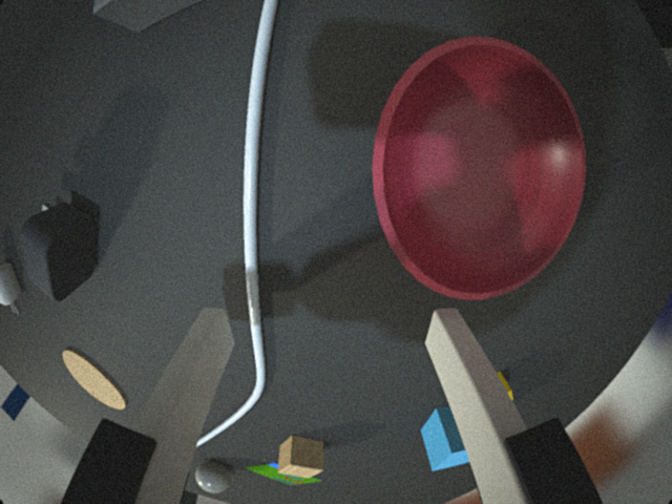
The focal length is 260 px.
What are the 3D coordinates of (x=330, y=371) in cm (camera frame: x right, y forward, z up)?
(-0.3, 14.3, -7.1)

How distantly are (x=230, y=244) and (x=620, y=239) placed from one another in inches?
10.88

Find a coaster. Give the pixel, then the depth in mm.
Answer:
[93,379], 152 mm

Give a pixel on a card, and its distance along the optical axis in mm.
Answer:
[273,474], 228 mm

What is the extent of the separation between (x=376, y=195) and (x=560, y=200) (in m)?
0.09

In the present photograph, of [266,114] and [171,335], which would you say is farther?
[171,335]

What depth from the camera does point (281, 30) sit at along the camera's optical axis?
0.238 feet

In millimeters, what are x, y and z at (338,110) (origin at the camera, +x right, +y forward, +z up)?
(1, 88, 53)

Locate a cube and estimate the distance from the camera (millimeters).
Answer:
(300,457), 162 millimeters

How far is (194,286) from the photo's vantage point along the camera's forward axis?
11.6cm

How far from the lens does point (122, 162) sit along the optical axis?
8.8 cm

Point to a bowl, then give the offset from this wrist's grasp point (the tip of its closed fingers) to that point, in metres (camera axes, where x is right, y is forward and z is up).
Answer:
(478, 168), offset (0.063, -0.014, 0.068)

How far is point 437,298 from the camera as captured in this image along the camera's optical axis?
12.5cm

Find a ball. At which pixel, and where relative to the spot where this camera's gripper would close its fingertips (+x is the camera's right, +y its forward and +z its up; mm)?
(212,477), offset (-136, 81, -221)

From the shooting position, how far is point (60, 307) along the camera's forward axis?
0.397ft

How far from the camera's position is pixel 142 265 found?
11.0 cm

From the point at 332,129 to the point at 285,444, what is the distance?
0.24m

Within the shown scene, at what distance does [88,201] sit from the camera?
9.3 cm

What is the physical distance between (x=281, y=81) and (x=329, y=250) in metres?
0.07

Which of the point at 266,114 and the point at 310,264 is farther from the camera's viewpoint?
the point at 310,264

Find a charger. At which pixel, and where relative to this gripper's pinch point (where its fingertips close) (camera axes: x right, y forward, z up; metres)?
(59, 249), offset (-0.128, -0.037, 0.035)

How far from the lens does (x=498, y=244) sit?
10.1 centimetres
